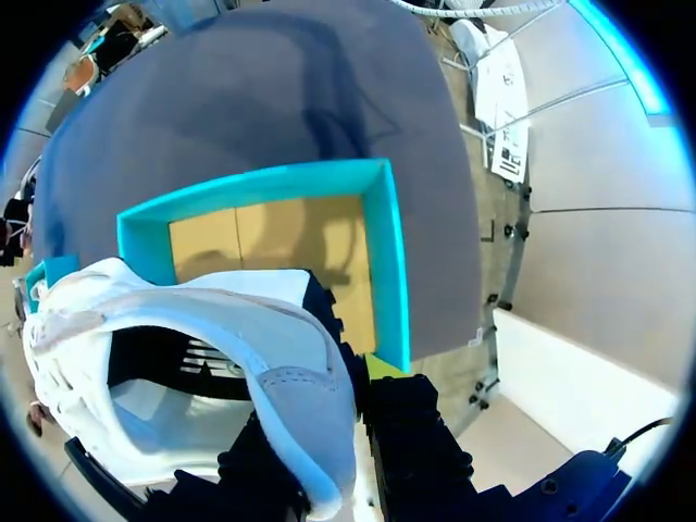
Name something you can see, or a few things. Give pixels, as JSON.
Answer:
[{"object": "grey-and-white shoe", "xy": [197, 327]}]

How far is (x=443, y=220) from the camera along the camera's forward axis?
0.396 m

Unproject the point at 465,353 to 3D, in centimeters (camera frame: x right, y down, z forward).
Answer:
(81.7, 59.8, 133.9)

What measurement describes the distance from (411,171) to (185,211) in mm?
387

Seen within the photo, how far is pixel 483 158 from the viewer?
1195 millimetres

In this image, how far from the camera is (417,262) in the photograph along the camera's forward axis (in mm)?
398

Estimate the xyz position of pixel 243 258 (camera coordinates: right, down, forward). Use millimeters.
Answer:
(-172, -14, 357)

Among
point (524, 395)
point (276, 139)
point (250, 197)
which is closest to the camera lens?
point (250, 197)

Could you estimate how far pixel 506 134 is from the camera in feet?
3.474

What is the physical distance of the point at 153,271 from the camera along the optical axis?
0.276 meters

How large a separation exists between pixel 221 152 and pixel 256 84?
161 millimetres

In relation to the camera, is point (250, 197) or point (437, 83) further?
point (437, 83)

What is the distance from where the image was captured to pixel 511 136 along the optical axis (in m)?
1.060

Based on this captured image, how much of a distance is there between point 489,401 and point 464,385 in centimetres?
34.5

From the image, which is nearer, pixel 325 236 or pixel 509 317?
pixel 325 236

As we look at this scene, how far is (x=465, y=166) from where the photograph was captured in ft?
1.285

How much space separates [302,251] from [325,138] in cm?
20.0

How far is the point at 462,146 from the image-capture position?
38.6 centimetres
